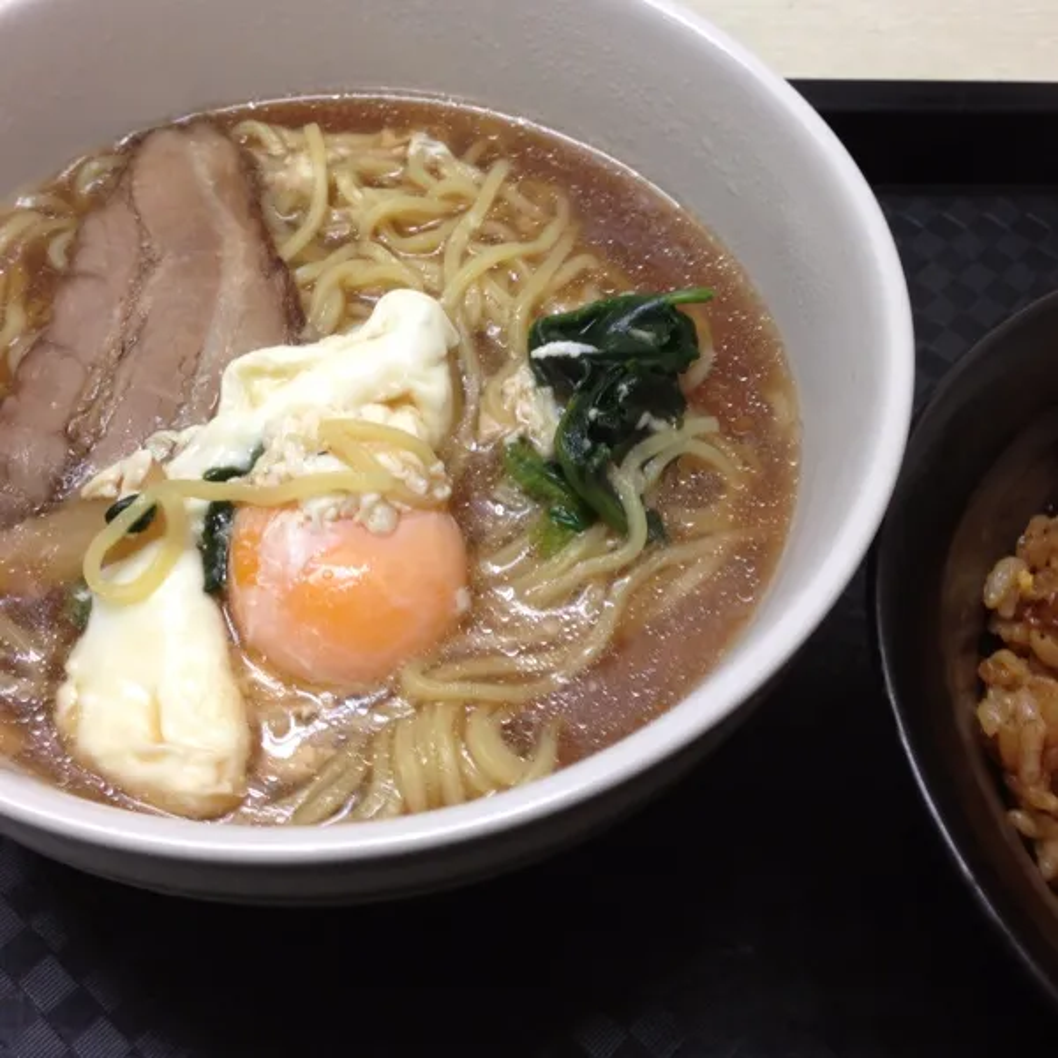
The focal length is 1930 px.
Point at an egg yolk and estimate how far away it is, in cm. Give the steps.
Location: (344, 593)
Opposite edges: (228, 595), (464, 589)
Apparent span = sqrt((464 - 228)^2 + (595 - 589)^2) = 236 px
Physical span: about 3.7 cm
Distance from the camera = focal length * physical span / apparent span = 1930 * 3.7 / 236 = 30.3 cm
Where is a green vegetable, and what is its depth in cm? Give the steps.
Location: (605, 397)
Opposite edges: (556, 521), (648, 295)
Apparent span = sqrt((648 - 556)^2 + (521 - 295)^2) = 244 px
Physical span: about 4.1 cm
Distance from the camera = focal length * physical span / apparent span = 1930 * 4.1 / 244 = 32.4 cm
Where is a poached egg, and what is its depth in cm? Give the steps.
Location: (279, 563)
Opposite edges: (117, 785), (445, 316)
Apparent span = sqrt((445 - 117)^2 + (785 - 316)^2) = 572 px
Physical span: about 9.0 cm
Distance from the camera = focal length * physical span / apparent span = 1930 * 9.0 / 572 = 30.4 cm
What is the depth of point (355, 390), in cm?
31.3
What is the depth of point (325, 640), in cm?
30.3
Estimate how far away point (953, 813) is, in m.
0.302
